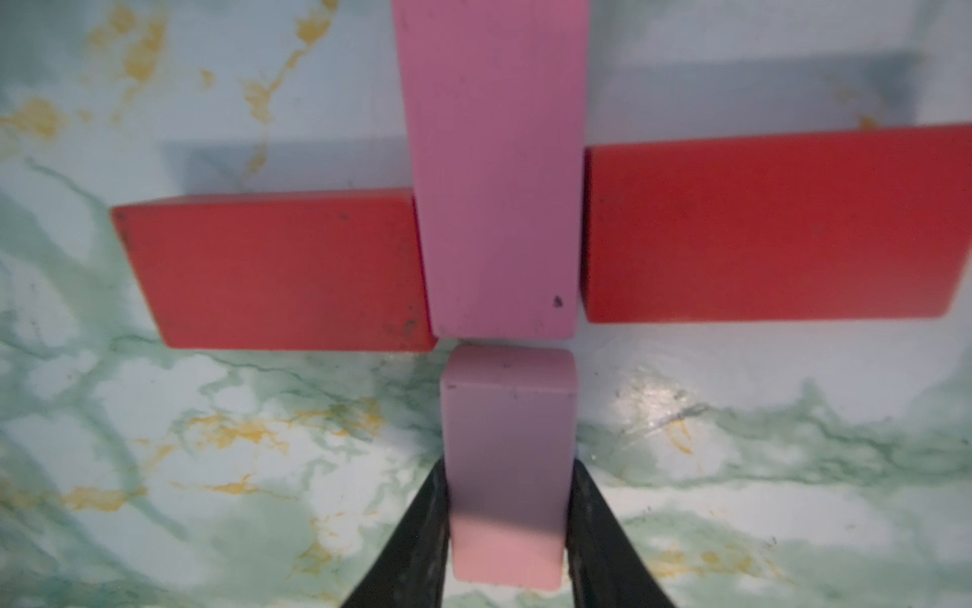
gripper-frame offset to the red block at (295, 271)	Left: 0.040 m; up: 0.061 m; back: 0.002 m.
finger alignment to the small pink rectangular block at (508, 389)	Right: 0.001 m; up: 0.037 m.
